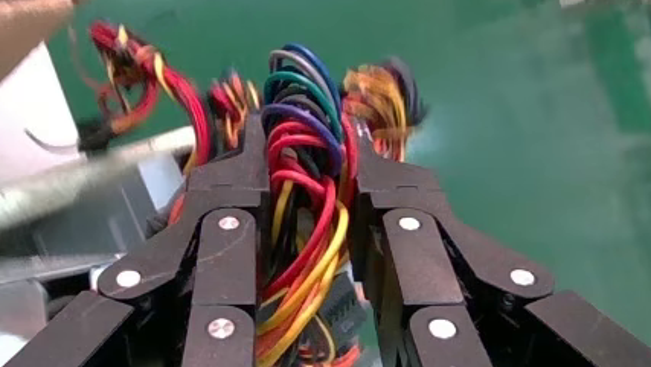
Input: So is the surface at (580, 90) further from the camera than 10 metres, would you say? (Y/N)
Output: N
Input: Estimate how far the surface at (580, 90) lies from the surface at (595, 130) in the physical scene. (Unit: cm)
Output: Somewhere around 24.5 centimetres.
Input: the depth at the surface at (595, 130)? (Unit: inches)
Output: The depth is 157.1 inches.
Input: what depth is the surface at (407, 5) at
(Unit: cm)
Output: 290.2 centimetres, roughly.
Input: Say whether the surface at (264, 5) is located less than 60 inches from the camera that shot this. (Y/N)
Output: N
